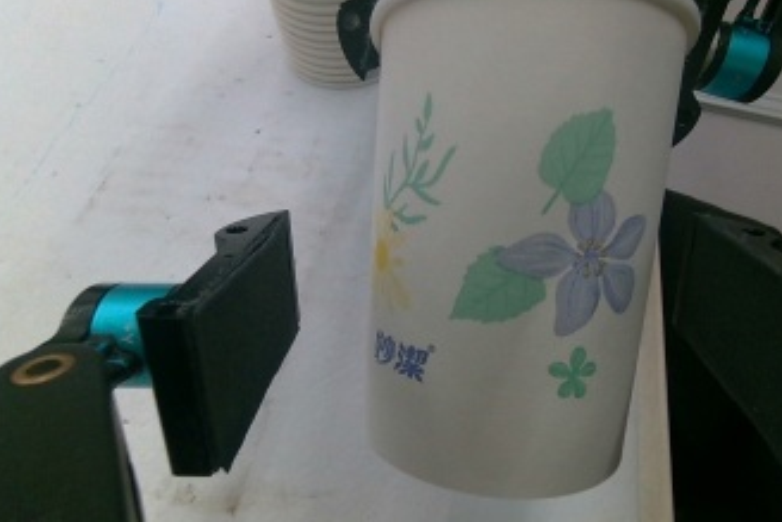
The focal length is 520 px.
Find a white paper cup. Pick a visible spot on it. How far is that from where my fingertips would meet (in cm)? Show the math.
Where the fingertips would meet: at (485, 269), depth ≈ 11.4 cm
White paper cup: at (535, 46), depth ≈ 6.6 cm
Forward = object depth - fingertip depth = 6.6 - 11.4 = -4.8 cm
Right of the fingertips ≈ 0.2 cm
Down from the fingertips ≈ -3.2 cm
Total distance = sqrt(forward^2 + right^2 + down^2) = sqrt((-4.8)^2 + 0.2^2 + (-3.2)^2) = 5.8 cm
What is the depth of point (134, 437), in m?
0.194
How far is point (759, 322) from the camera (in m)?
0.079
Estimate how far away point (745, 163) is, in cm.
101.7
